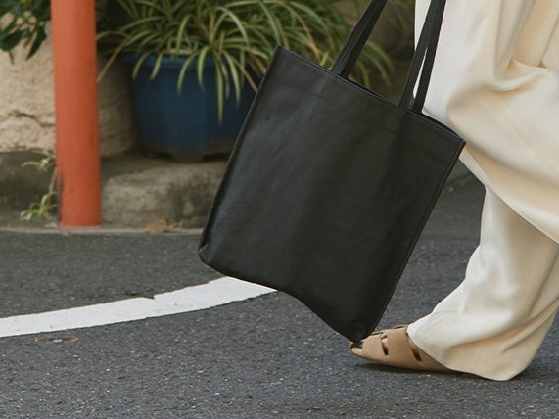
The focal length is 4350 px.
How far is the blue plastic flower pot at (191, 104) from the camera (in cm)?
1077.9
